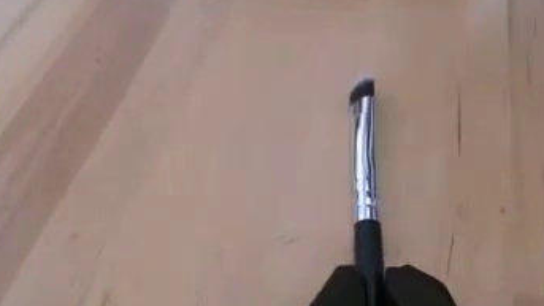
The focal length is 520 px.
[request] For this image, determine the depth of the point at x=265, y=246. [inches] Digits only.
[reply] 3.7
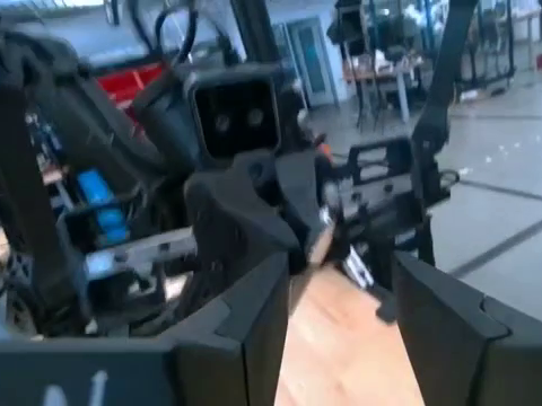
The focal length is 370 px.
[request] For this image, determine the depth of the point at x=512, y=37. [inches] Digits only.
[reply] 183.6
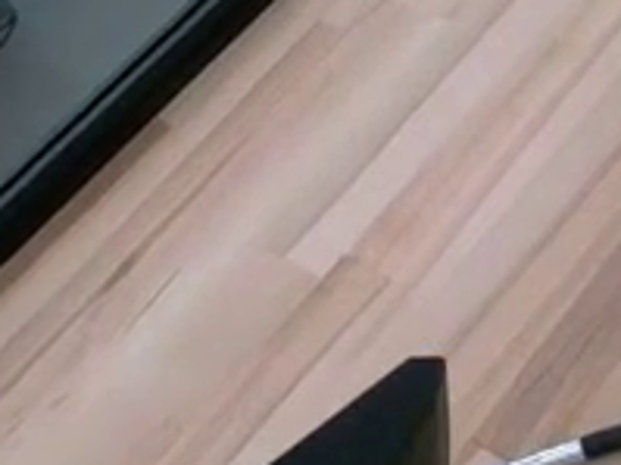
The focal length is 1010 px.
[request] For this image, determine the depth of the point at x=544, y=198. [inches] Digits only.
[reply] 13.1
